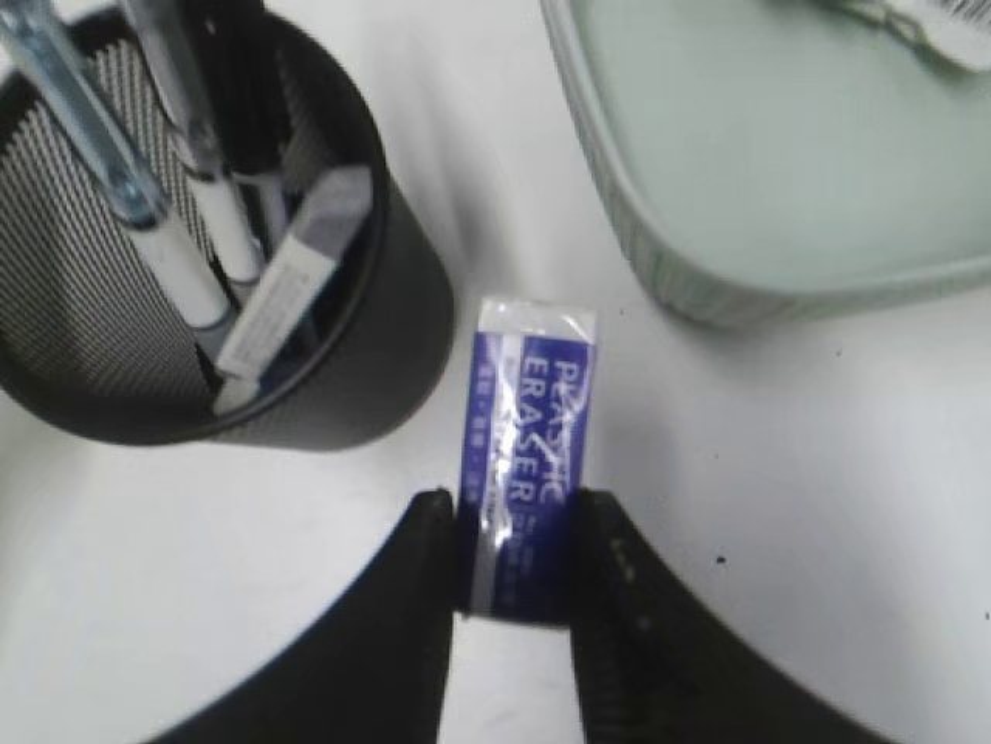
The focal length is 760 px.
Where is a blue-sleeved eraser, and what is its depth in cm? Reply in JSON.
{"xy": [527, 436], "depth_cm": 11.9}
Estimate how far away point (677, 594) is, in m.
0.087
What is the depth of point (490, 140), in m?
0.243
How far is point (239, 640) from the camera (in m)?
0.225
